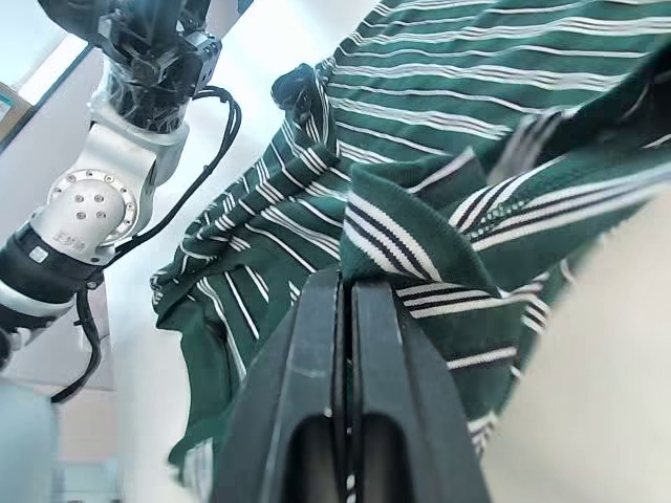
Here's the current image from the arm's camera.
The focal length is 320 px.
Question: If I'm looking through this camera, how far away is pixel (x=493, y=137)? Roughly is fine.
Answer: 0.17 m

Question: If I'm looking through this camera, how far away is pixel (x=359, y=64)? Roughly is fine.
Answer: 0.29 m

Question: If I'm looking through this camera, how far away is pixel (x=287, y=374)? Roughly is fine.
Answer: 0.06 m

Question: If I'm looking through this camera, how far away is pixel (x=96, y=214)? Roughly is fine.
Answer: 0.24 m

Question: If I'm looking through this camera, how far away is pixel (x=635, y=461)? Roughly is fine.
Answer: 0.09 m

